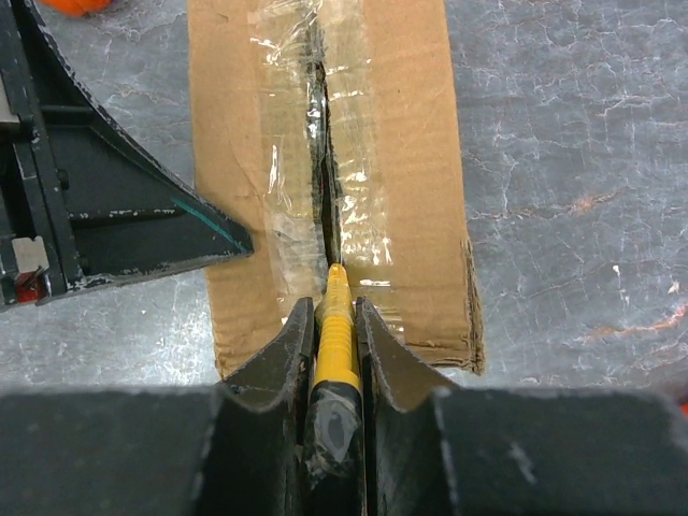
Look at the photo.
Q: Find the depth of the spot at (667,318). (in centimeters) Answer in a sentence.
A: The scene depth at the spot at (667,318) is 32.3 cm.
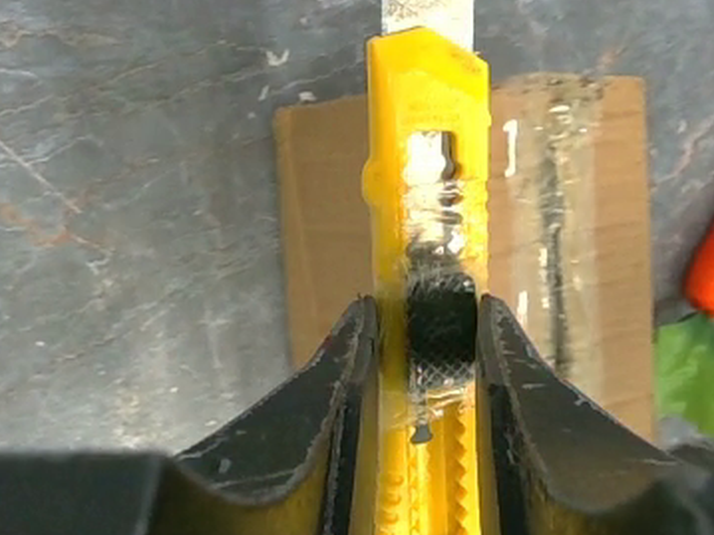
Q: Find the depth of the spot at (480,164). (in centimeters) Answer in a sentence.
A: The scene depth at the spot at (480,164) is 14.1 cm.
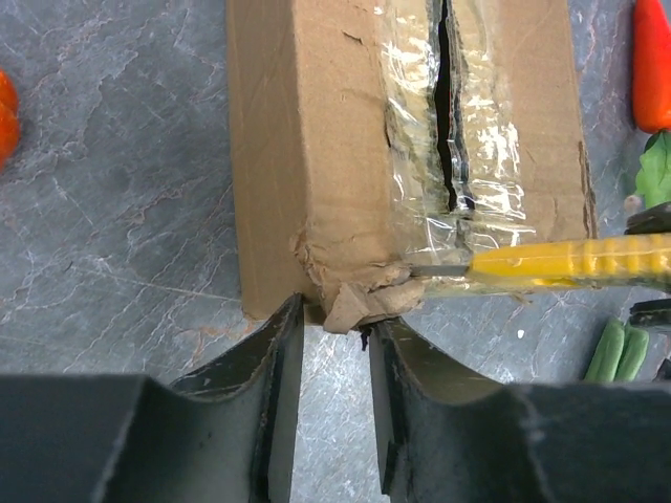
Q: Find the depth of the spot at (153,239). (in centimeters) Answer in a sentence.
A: The scene depth at the spot at (153,239) is 21.8 cm.
